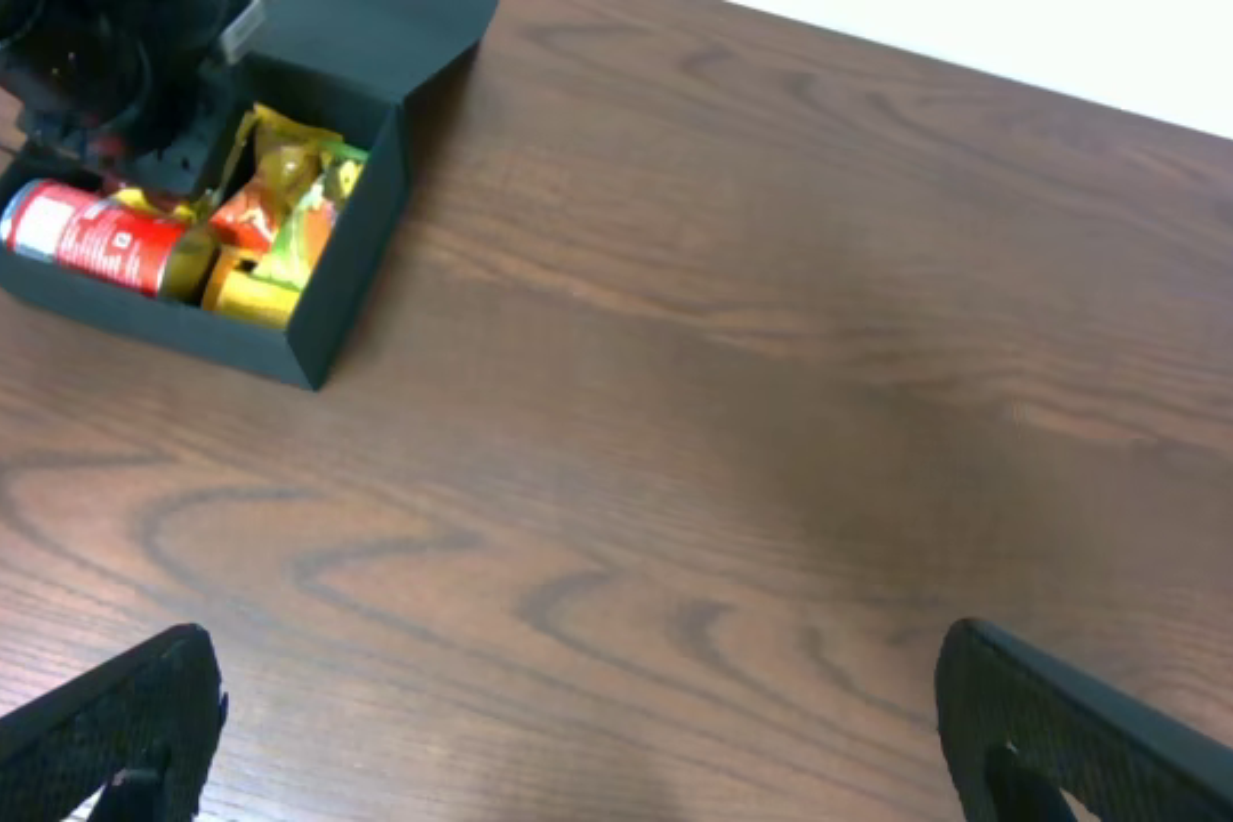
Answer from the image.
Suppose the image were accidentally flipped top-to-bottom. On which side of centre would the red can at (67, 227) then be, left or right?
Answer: Left.
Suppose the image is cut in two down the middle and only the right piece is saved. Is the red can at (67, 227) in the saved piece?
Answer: No.
